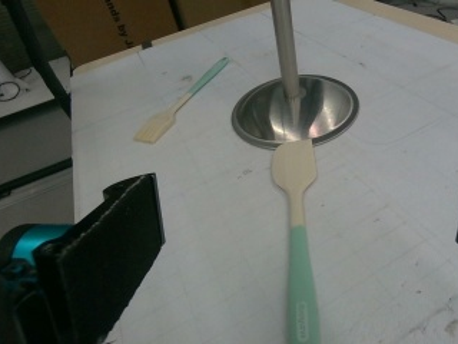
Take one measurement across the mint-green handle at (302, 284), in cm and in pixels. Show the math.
Physical span ~ 1.6 cm
Edges: (289, 284), (314, 284)
Span in the image = 314 - 289 = 25 px
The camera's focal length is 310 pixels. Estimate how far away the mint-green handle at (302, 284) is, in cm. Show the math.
Depth = focal length * physical span / span in the image = 310 * 1.6 / 25 = 19.8 cm
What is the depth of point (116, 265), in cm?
6.8
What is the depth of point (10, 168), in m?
1.38
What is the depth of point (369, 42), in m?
0.46
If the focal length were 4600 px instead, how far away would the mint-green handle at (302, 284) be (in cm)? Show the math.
Depth = focal length * physical span / span in the image = 4600 * 1.6 / 25 = 294.4 cm
